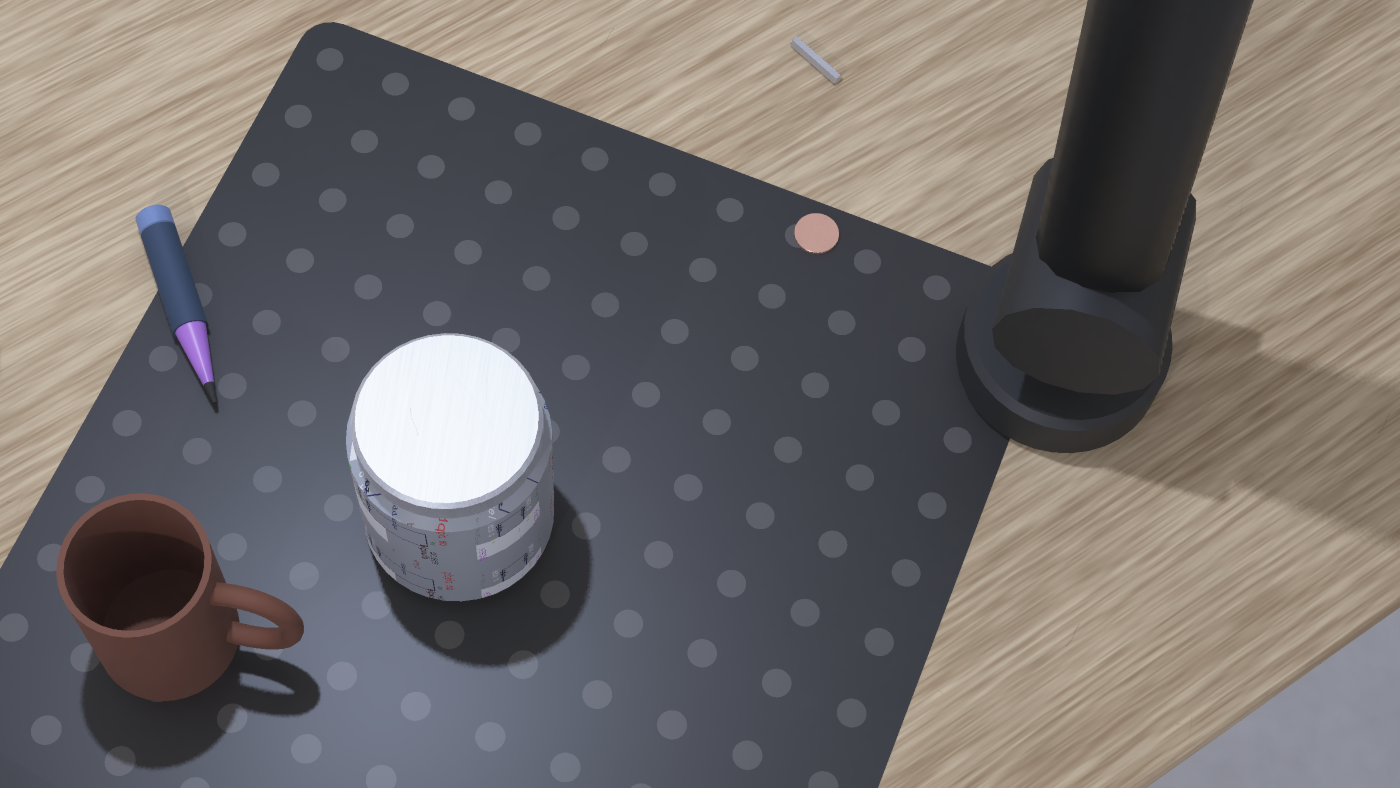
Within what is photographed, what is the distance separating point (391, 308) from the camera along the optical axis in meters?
1.146

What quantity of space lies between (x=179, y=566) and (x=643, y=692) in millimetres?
222

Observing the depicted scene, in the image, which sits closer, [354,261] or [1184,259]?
[1184,259]

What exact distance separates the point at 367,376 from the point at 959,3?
16.33 inches

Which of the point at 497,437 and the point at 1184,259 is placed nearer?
the point at 497,437

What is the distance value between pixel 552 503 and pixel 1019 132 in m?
0.326

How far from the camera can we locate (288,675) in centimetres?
106.7

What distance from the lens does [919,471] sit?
44.22 inches

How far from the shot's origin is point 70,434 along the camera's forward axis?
111.1cm

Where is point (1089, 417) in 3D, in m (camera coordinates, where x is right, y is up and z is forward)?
(0.184, -0.011, 1.101)

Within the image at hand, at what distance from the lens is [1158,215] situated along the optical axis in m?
0.961

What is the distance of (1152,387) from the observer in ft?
3.640

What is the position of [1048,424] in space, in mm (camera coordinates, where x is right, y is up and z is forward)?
(165, -14, 1101)

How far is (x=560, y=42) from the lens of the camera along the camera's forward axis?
47.78 inches

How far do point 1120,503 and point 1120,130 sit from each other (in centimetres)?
27.0

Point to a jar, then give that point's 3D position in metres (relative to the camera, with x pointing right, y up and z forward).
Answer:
(452, 466), at (-0.105, -0.031, 0.988)

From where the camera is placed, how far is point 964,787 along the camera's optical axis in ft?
3.479
